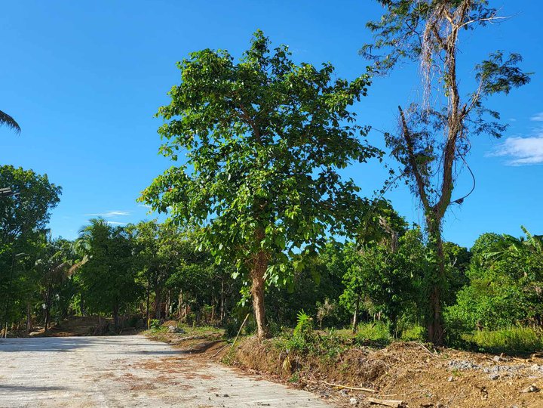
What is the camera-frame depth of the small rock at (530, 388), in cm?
567.6
